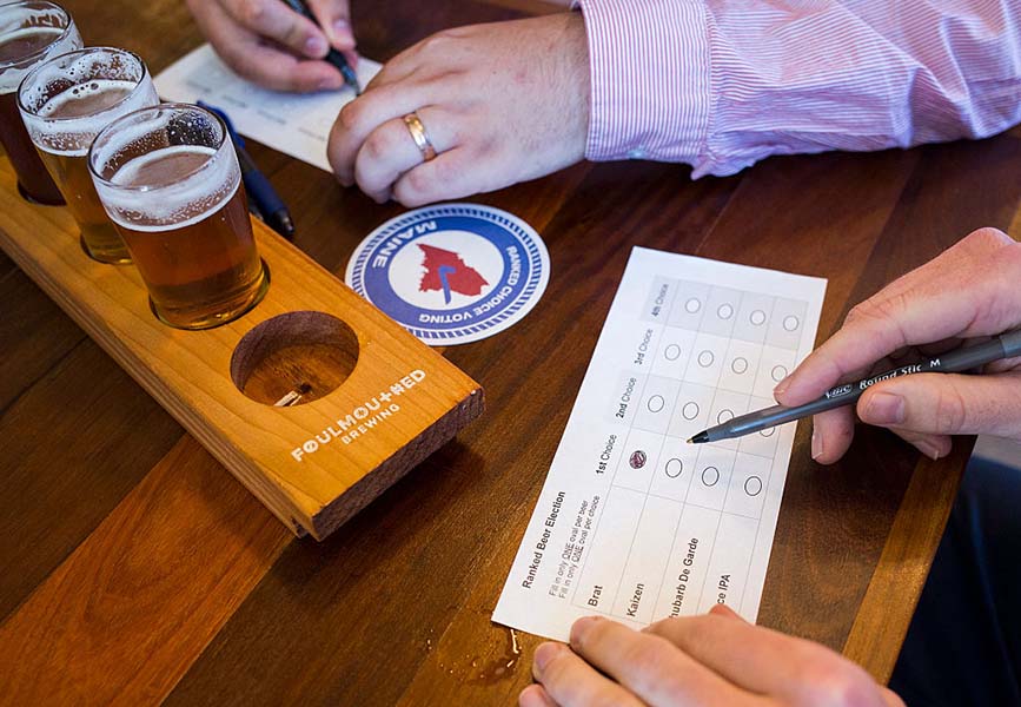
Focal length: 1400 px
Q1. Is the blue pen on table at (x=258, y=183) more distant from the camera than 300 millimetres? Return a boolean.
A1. true

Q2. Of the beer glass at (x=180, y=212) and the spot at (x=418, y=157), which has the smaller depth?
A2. the beer glass at (x=180, y=212)

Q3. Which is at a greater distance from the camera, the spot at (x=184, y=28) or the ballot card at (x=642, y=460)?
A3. the spot at (x=184, y=28)

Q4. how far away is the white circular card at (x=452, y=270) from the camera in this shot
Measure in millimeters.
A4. around 673 millimetres

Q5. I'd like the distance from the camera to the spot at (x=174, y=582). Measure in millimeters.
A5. around 563 millimetres

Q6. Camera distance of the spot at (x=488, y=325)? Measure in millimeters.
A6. around 645 millimetres

